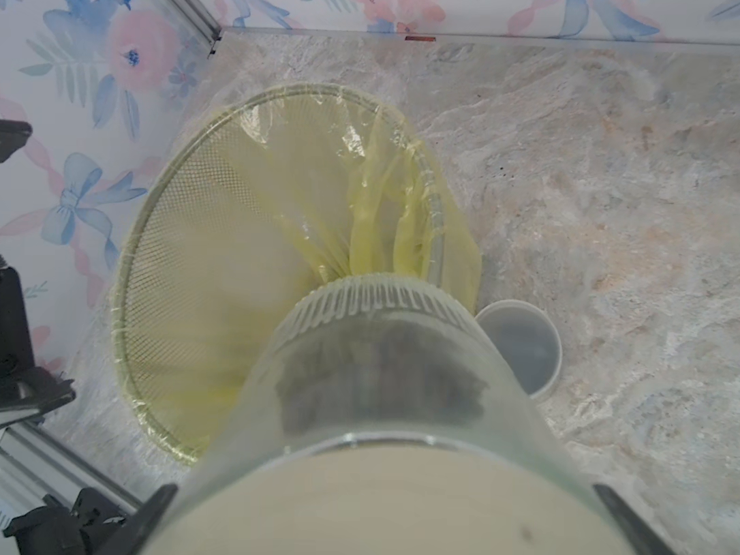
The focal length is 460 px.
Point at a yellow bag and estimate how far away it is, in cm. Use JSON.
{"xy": [304, 193], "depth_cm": 43.0}
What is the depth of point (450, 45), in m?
0.681
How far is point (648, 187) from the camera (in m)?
0.519
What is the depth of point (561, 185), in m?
0.554
